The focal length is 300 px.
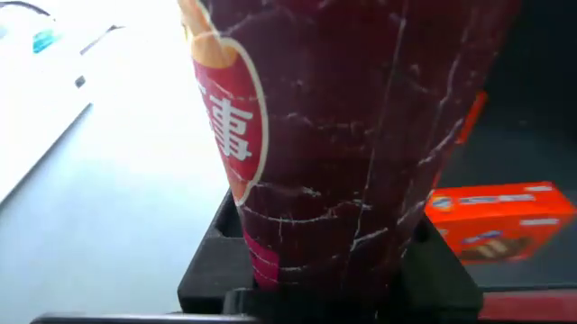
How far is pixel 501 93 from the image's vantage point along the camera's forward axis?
17.51 inches

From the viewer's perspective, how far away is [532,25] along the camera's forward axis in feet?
1.245

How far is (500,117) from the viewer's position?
0.476 meters
